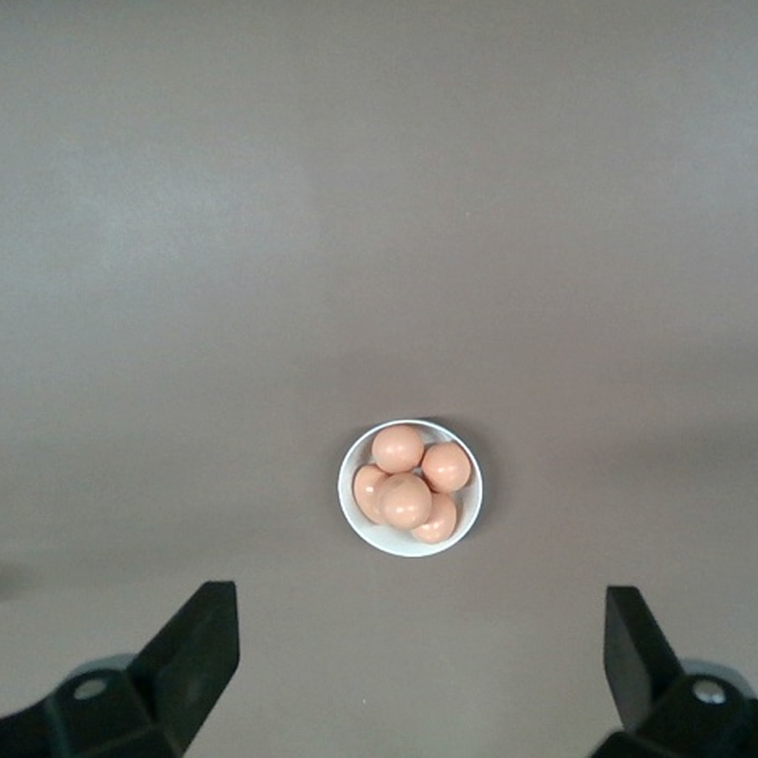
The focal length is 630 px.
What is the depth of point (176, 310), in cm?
53.7
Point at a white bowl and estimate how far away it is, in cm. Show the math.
Pixel: (396, 542)
Edges: (338, 487), (481, 487)
Span in the image = 481 − 338 = 143 px
Real span ≈ 11.9 cm
Distance from the camera = focal length × real span ÷ span in the image = 630 × 11.9 ÷ 143 = 52.4 cm
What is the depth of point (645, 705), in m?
0.116
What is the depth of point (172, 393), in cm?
55.1
